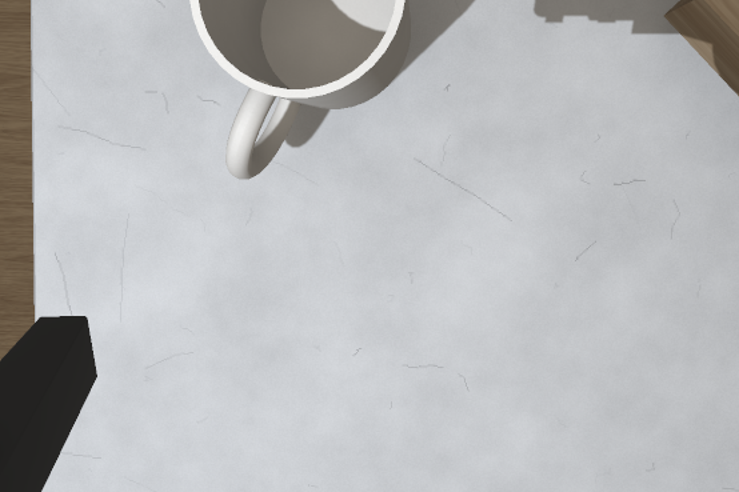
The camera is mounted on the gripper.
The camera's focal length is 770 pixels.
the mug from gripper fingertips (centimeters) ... 28.2
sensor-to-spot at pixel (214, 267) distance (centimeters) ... 37.5
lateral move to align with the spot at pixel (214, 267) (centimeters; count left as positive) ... 7.0
